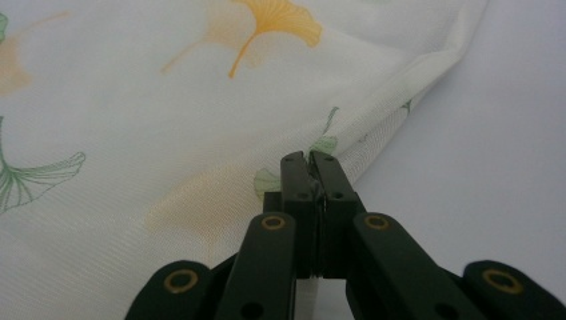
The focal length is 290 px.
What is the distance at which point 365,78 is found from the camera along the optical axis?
0.177 meters

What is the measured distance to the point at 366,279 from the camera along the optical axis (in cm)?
6.6

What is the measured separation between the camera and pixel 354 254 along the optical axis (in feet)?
0.237

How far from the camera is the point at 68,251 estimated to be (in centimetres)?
13.1

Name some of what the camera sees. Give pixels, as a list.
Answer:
- bag (166, 100)

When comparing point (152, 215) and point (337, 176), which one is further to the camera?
point (152, 215)

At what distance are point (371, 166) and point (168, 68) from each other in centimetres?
14.9

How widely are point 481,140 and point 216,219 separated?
0.500 ft

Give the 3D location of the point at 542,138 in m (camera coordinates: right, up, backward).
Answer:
(0.151, 0.012, -0.167)

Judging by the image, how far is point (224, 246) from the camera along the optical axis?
12.9 cm

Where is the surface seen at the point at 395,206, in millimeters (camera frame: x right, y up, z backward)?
(58, -24, -149)

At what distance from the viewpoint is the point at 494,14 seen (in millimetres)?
202

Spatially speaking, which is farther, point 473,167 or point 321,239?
point 473,167

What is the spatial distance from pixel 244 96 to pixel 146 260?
0.353 feet

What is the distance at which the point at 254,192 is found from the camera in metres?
0.145

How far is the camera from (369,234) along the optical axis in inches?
2.62

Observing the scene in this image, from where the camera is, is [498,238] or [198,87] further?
[198,87]

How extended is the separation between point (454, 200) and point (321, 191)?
0.104 metres
